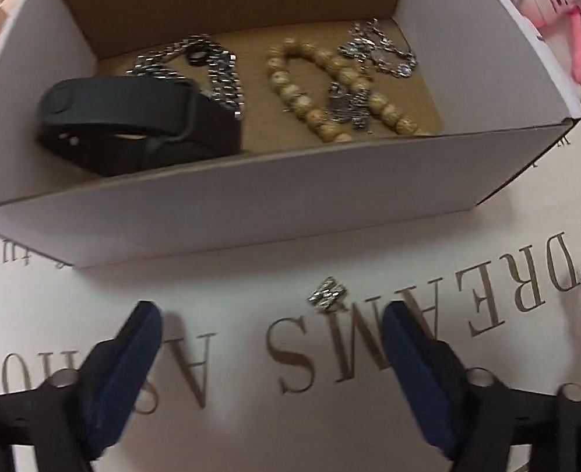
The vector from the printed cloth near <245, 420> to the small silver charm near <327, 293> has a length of 57 millimeters.
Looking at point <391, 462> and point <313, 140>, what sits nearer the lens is point <391, 462>.
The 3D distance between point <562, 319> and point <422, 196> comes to 102 millimeters.
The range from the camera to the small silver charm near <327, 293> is 133 millimeters.
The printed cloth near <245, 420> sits 119 millimeters from the camera.
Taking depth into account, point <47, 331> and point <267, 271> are 100 millimeters apart.
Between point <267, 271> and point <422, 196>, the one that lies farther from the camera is point <267, 271>.
